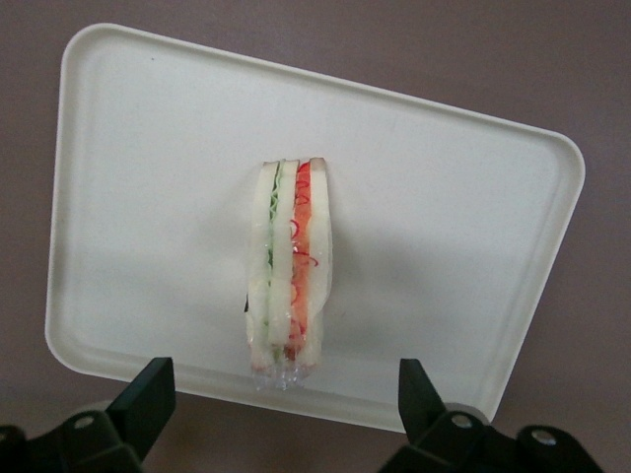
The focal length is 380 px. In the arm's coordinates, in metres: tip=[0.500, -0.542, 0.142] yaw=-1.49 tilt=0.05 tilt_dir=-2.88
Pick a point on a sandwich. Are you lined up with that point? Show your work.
Sandwich: pixel (290, 269)
Where the gripper would land: (296, 307)
Error right in the picture: about -0.003 m
Error up in the picture: about 0.021 m
Picture right, in the arm's axes = (cos(yaw), sin(yaw)) = (cos(-1.49), sin(-1.49)) = (0.081, -0.997)
Picture up, in the arm's axes = (-sin(yaw), cos(yaw)) = (0.997, 0.081)
Move = error right * picture right + error up * picture up = -0.003 * (0.081, -0.997) + 0.021 * (0.997, 0.081) = (0.021, 0.005) m
Goal = tip + move = (0.500, -0.542) + (0.021, 0.005) = (0.521, -0.537) m
Length of the move = sqrt(0.021^2 + 0.005^2) = 0.022 m
Lined up (within 0.02 m)? 0.022 >= 0.02, so no
